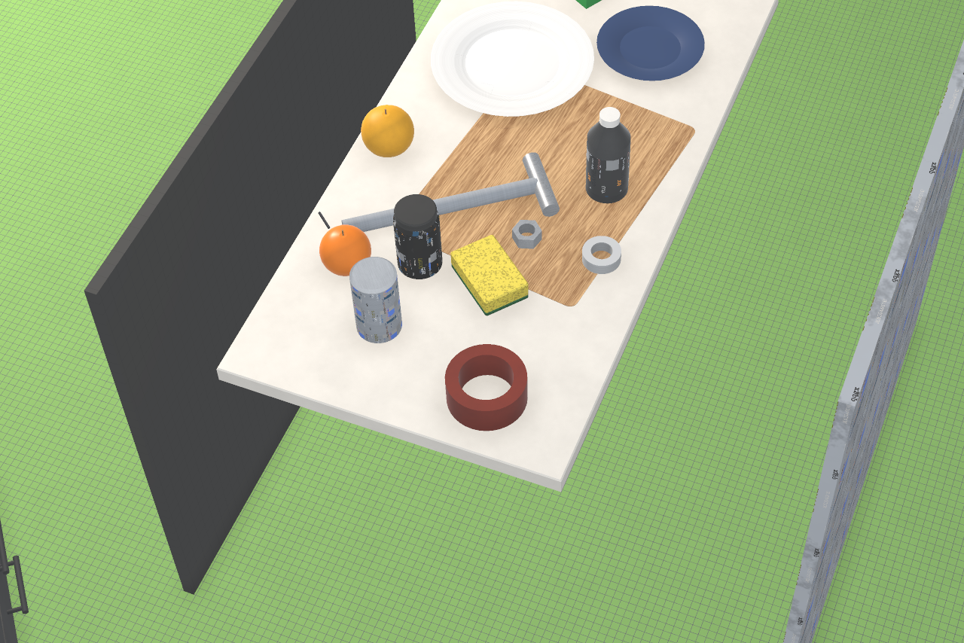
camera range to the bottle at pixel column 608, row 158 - 2.60 metres
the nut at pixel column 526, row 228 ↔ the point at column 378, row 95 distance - 0.76 metres
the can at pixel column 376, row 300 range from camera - 2.45 metres
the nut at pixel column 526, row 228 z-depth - 2.65 metres
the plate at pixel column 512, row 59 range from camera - 2.87 metres
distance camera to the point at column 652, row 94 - 2.82 metres
